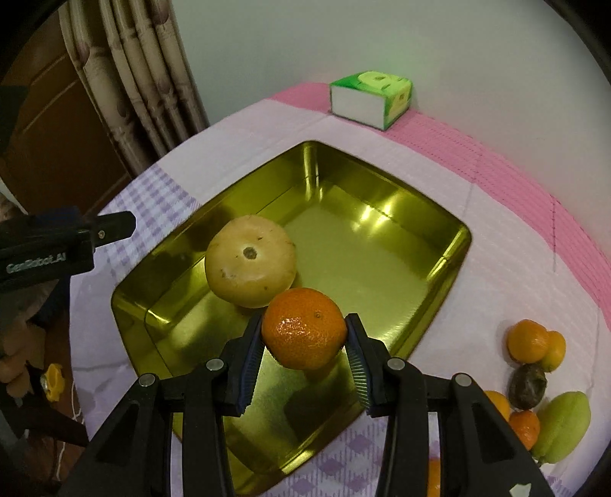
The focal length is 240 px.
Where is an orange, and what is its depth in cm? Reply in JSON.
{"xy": [304, 332], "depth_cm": 9.5}
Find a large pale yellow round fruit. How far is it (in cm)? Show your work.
Location: (251, 259)
Edge pixels: (209, 245), (294, 277)
Apparent size = √((294 - 209)² + (277 - 245)²) = 91 px
True size ≈ 6.2 cm
Distance = focal length × true size / apparent size = 240 × 6.2 / 91 = 16.4 cm
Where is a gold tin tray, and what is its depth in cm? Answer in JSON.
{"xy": [376, 246], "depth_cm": 19.8}
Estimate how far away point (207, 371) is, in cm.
7.1
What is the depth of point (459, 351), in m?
0.145
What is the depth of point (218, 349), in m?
0.163
